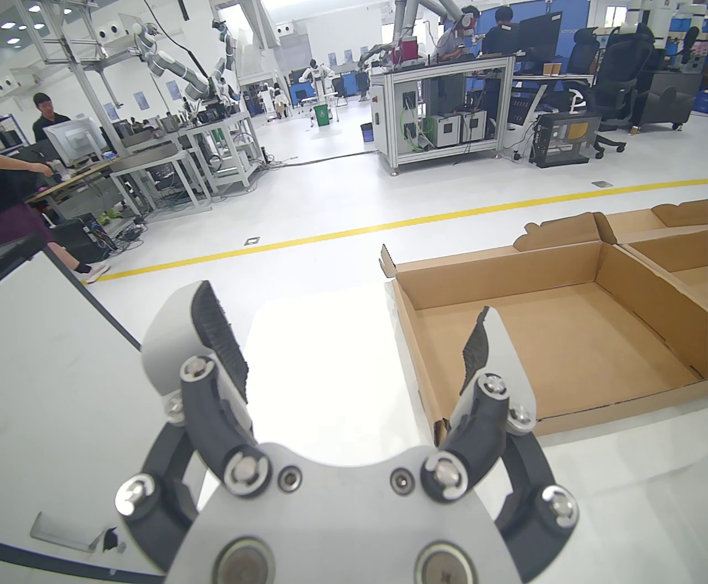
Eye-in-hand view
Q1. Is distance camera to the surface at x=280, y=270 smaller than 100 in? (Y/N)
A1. Y

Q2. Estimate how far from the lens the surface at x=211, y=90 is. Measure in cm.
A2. 306.0 cm

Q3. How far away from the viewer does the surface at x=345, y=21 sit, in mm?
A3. 4632 mm

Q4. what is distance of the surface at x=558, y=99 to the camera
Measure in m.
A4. 2.423 m

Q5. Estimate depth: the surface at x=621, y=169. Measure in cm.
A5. 218.0 cm

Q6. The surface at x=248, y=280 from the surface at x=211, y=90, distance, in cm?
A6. 282.6 cm

